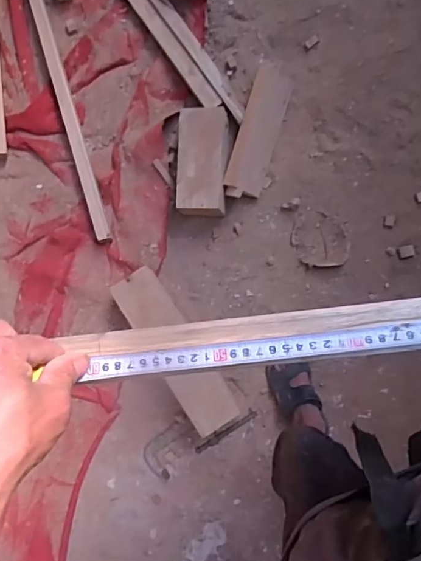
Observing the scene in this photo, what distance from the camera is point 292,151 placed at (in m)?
1.264

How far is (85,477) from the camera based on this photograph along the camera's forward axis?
1.299 meters

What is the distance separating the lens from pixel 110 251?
1324mm

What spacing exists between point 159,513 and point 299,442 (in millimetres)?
714

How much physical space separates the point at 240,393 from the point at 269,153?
667 mm

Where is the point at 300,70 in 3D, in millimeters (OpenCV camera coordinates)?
(244, -568, 1252)

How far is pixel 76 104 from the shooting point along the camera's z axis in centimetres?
136.1

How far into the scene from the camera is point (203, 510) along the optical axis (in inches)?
50.45

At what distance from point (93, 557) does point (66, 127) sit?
1188mm

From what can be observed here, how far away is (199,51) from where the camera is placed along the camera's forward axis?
50.17 inches

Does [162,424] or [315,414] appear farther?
[162,424]

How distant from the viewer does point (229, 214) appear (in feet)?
4.264

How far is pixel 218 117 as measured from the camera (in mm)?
1169

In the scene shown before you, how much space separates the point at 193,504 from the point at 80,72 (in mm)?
1279

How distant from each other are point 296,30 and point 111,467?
4.290 feet

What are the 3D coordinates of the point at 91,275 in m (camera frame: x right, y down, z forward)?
(-0.336, -0.014, 1.321)

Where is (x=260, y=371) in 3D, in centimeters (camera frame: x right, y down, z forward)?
(13.7, 25.0, 128.5)

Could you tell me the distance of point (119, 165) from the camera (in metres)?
1.333

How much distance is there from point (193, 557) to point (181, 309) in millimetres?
679
